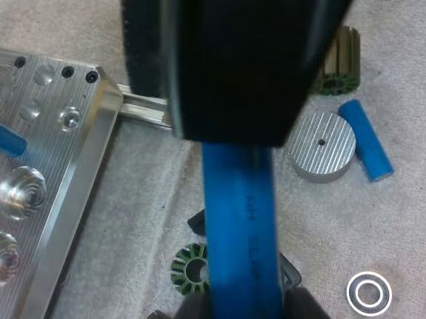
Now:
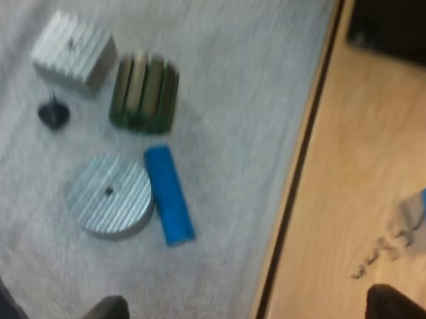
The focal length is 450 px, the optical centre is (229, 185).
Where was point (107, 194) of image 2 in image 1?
[320, 144]
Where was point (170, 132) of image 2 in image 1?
[357, 88]
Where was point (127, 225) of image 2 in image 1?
[338, 167]
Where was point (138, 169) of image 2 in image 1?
[340, 122]
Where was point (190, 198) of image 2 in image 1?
[382, 141]
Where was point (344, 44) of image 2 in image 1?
out of view
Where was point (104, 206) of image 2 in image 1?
[319, 154]
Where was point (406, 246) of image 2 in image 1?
out of view
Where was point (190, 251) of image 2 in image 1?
[389, 183]
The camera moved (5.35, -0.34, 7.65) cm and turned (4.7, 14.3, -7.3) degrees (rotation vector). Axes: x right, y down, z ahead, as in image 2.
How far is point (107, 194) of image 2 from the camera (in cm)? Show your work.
In image 1: (320, 144)
Lens distortion: small
Without the rotation = (320, 144) rotated by (-4.7, -14.3, 7.3) degrees = (209, 186)
Parallax in x = 209 - 107 = 102 px
Pixels from centre = 209 - 229 = -20 px
Depth = (focal length * move right - pixels from centre * move ahead) / parallax = (450 * 5.35 - (-20) * 7.65) / 102 = (2407.5 - (-153)) / 102 = 2560.5 / 102 = 25.1 cm
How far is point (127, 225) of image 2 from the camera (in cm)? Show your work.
In image 1: (338, 167)
Lens distortion: small
Without the rotation = (338, 167) rotated by (-4.7, -14.3, 7.3) degrees = (223, 211)
Parallax in x = 223 - 127 = 96 px
Pixels from centre = 223 - 229 = -6 px
Depth = (focal length * move right - pixels from centre * move ahead) / parallax = (450 * 5.35 - (-6) * 7.65) / 96 = (2407.5 - (-45.9)) / 96 = 2453.4 / 96 = 25.6 cm
